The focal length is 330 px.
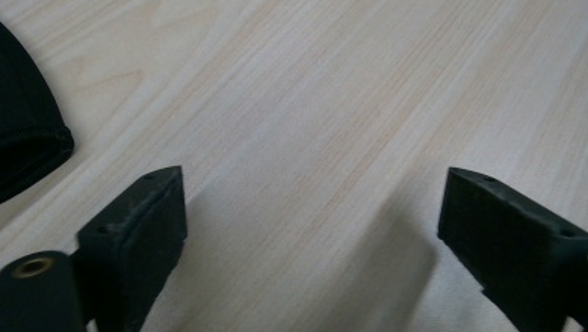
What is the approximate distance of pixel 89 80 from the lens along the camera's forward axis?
0.120 metres

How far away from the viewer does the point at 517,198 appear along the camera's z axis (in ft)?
0.241

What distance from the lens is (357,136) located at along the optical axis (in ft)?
0.398

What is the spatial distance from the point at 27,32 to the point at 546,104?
0.208 metres

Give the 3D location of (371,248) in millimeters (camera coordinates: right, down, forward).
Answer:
(25, 27, 108)

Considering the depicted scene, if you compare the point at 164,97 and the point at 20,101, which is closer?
the point at 20,101

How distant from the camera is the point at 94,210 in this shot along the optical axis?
10.4 centimetres

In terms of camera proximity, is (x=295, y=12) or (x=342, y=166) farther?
(x=295, y=12)

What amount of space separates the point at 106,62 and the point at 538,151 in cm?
16.8

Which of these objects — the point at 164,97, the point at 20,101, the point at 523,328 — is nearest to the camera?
the point at 523,328

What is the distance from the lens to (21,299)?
5.0cm

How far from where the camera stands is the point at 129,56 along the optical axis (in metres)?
0.125

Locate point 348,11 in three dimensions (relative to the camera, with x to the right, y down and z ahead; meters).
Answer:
(0.023, -0.067, 0.142)

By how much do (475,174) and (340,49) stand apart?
0.248 ft

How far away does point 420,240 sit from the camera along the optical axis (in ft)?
0.361

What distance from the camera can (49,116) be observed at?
4.01 inches

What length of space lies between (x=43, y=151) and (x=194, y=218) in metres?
0.052

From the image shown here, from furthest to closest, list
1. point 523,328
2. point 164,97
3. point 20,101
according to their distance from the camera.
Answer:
point 164,97 > point 20,101 > point 523,328

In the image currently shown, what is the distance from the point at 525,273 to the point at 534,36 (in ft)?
0.407

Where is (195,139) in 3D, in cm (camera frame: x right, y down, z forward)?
(-3.5, -0.9, 11.6)

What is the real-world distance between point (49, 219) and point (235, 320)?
0.068m

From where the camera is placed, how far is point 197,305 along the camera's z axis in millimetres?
97
